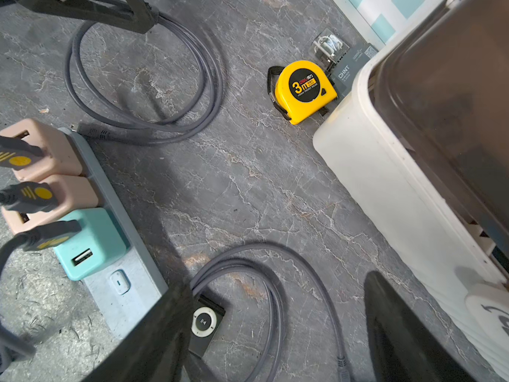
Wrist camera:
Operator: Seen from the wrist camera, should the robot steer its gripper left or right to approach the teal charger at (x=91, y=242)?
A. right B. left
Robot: B.
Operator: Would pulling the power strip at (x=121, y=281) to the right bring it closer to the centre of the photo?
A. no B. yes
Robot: B.
